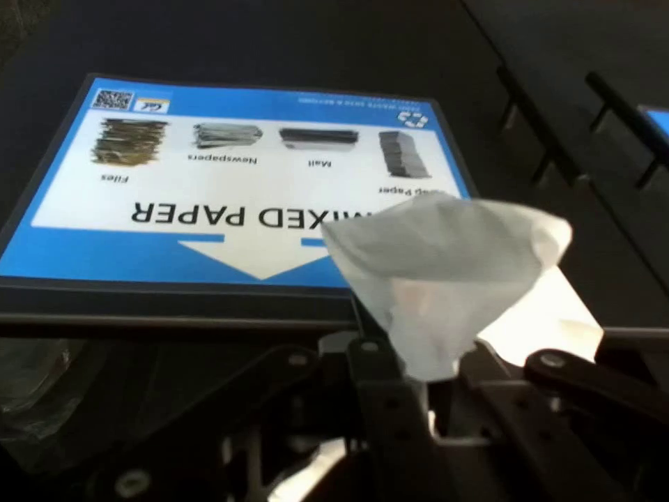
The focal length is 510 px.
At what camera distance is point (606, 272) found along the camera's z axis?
32.0cm

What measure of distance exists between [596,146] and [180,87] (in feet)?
1.103

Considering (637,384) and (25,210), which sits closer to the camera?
(637,384)

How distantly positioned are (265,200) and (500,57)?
33.5cm

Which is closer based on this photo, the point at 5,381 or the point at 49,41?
the point at 5,381

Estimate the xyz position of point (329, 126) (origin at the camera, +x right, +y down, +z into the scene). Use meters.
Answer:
(-0.004, -0.096, 0.395)

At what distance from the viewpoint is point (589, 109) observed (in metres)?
0.465

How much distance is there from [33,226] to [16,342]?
3.07 inches

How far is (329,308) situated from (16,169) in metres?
0.221

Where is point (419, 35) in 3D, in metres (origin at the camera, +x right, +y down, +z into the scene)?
(0.089, -0.226, 0.548)

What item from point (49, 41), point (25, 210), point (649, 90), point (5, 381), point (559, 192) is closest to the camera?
point (25, 210)

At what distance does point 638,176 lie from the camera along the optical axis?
39.8 cm

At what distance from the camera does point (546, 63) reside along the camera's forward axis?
1.743 ft

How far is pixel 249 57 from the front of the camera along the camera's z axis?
46.7 centimetres

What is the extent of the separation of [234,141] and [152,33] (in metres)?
0.199

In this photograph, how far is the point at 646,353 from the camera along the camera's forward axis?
0.303 metres

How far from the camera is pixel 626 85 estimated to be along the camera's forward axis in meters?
0.515

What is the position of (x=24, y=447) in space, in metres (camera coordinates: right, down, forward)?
(-0.233, 0.148, 0.367)

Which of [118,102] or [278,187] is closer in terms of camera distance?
[278,187]

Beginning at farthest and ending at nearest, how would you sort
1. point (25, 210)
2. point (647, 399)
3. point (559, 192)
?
point (559, 192)
point (25, 210)
point (647, 399)

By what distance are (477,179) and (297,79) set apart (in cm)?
18.3

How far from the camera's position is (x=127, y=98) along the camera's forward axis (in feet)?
1.279

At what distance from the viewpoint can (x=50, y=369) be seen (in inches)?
13.68
